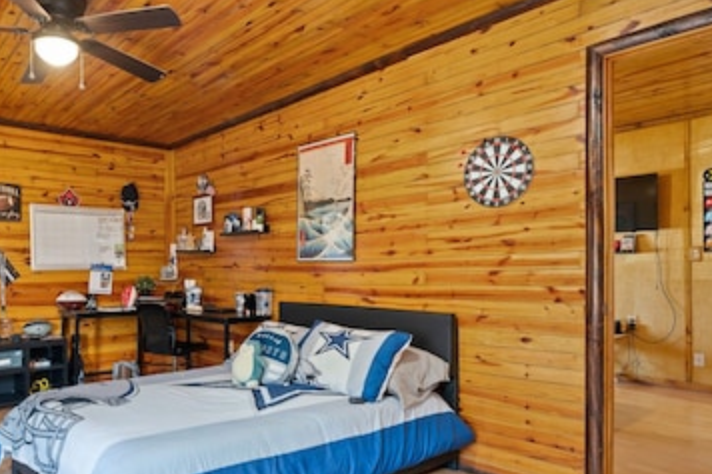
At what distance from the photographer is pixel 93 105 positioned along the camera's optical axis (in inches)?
172

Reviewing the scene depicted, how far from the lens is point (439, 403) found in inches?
130

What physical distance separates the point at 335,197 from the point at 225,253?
5.21 ft

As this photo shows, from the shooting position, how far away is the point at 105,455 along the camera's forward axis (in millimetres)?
1949

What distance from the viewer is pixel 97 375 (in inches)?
200

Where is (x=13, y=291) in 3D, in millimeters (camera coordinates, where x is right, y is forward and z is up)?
(-3203, 4569, -497)

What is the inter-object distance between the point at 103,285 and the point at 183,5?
331 cm

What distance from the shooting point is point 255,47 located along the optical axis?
353 cm

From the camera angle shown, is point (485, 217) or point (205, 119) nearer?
point (485, 217)

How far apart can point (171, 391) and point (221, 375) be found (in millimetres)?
512

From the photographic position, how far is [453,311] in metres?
3.50

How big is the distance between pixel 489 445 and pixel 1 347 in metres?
3.82

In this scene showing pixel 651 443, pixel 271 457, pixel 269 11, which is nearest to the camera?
pixel 271 457

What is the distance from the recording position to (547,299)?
312cm

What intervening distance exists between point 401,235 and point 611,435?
1.62 m

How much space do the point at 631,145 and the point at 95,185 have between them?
216 inches

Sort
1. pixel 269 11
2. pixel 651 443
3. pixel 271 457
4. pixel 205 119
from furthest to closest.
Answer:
pixel 205 119, pixel 651 443, pixel 269 11, pixel 271 457

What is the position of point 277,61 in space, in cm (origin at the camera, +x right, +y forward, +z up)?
(-57, 379, 120)

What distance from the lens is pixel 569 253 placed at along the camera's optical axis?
3.06 meters

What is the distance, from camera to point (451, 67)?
3.56 m

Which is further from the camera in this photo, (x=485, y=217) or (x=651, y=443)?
(x=651, y=443)

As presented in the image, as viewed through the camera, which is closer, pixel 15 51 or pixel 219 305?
pixel 15 51

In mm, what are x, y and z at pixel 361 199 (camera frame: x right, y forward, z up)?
(3, 4046, 263)
